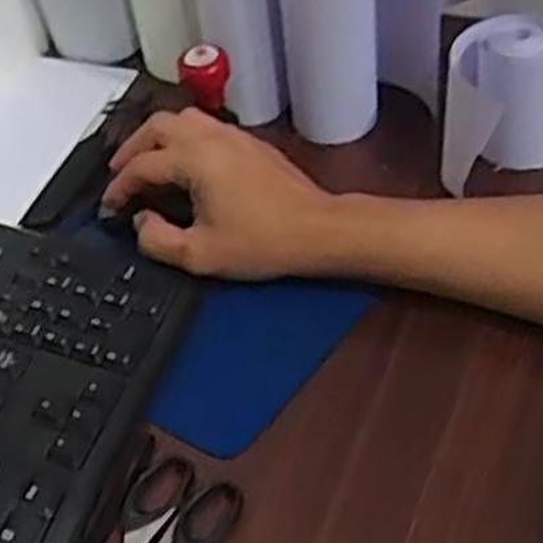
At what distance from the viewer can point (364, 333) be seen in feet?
1.80

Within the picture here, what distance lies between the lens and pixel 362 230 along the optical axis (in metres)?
0.56

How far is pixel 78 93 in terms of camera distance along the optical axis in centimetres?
79.3

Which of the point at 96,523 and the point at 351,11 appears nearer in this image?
the point at 96,523

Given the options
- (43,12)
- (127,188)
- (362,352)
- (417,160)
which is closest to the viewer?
(362,352)

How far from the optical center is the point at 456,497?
0.48 metres

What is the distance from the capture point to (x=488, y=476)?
484 mm

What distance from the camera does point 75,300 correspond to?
1.882 feet

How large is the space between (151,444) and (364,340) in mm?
132

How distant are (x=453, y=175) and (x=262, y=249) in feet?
0.51

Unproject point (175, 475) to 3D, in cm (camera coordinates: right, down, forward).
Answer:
(-5.1, 10.7, 50.4)

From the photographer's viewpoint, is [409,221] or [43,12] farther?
[43,12]

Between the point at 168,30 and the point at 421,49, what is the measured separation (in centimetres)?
27.3

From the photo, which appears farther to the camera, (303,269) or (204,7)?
(204,7)

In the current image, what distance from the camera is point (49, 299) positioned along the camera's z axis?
573mm

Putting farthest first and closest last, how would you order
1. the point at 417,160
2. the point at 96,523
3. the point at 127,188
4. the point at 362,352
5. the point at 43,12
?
the point at 43,12, the point at 417,160, the point at 127,188, the point at 362,352, the point at 96,523

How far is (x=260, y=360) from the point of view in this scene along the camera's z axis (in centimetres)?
54.7

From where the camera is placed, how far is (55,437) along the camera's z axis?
507 mm

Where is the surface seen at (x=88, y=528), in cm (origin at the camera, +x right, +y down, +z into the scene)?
(-9.3, 13.0, 48.1)

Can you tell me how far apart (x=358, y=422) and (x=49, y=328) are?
186mm

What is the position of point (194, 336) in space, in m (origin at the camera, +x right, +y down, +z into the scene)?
(-0.044, 0.037, 0.555)

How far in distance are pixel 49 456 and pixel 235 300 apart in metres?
0.14

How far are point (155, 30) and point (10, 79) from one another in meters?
0.13
